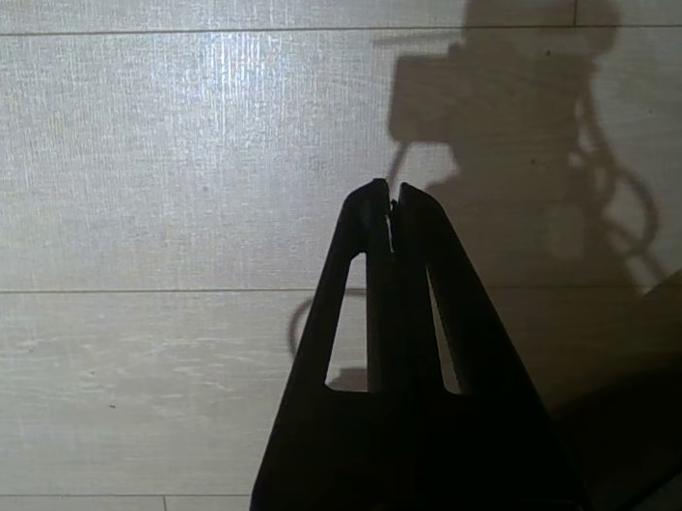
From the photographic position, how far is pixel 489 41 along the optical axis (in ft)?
1.412

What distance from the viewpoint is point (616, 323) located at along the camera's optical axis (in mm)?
502

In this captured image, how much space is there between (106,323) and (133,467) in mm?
139

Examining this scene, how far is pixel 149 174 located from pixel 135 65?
78 millimetres

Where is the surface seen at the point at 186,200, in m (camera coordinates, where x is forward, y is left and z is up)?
(0.468, 0.115, 0.042)

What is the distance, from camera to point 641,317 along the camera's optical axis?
50.0 centimetres

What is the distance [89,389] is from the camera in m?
0.523

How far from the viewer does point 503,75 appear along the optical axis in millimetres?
438

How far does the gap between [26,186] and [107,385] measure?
0.571ft

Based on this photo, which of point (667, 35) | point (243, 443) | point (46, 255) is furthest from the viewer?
point (243, 443)

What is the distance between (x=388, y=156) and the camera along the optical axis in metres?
0.457

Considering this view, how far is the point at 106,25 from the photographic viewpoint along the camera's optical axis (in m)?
0.426

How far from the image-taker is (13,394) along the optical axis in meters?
0.526

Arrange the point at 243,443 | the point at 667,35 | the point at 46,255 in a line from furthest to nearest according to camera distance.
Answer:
the point at 243,443 → the point at 46,255 → the point at 667,35

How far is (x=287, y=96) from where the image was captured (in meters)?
0.443

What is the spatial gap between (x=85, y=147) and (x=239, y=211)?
12.1cm

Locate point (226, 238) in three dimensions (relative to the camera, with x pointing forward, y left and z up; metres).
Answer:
(0.478, 0.087, 0.014)

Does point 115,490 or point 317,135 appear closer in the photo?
point 317,135

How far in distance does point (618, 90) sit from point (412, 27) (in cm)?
15.4

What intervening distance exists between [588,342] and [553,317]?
38 mm

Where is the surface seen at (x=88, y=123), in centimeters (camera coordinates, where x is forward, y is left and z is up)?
(44.9, 18.3, 9.6)

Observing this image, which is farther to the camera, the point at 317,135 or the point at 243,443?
the point at 243,443
